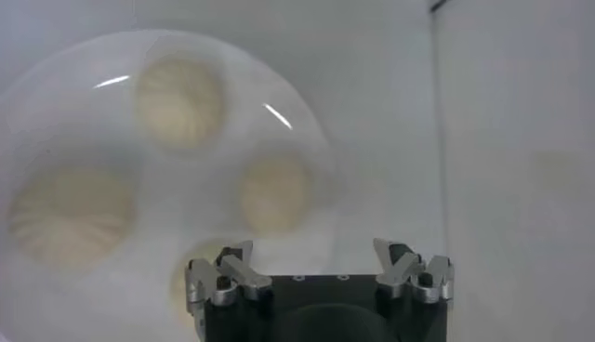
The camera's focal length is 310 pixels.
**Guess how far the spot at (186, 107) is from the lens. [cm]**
30.8 cm from the camera.

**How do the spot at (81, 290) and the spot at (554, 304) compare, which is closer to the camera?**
The spot at (81, 290) is nearer the lens.

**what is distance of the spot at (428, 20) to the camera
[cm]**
It's 48.3 cm away.

